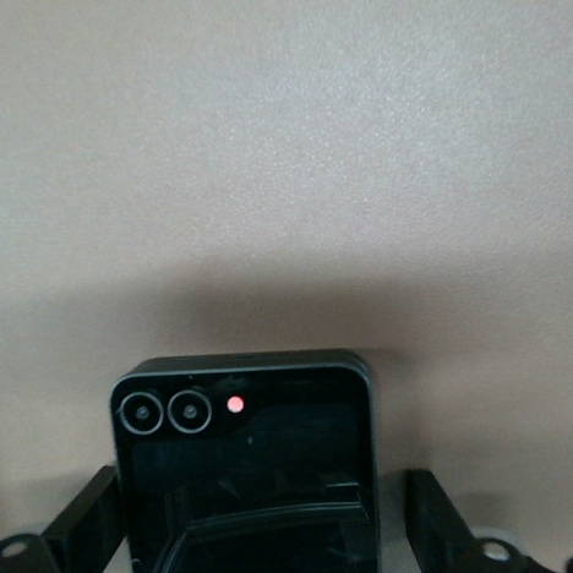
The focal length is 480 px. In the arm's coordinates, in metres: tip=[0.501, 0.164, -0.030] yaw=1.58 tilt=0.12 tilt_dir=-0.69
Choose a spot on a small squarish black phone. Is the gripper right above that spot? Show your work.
Small squarish black phone: pixel (245, 471)
Going straight down, the gripper lands at: (267, 478)
Error right in the picture ≈ -0.001 m
Error up in the picture ≈ 0.023 m
Picture right, in the arm's axes = (cos(yaw), sin(yaw)) = (cos(1.58), sin(1.58)) = (-0.009, 1.000)
Picture up, in the arm's axes = (-sin(yaw), cos(yaw)) = (-1.000, -0.009)
Move = error right · picture right + error up · picture up = -0.001 · (-0.009, 1.000) + 0.023 · (-1.000, -0.009) = (-0.023, -0.001) m
Goal = tip + move = (0.501, 0.164) + (-0.023, -0.001) = (0.478, 0.163) m
Distance to move = √((-0.023)² + (-0.001)²) = 0.023 m
Lined up (within 0.02 m)? 0.023 ≥ 0.02, so no
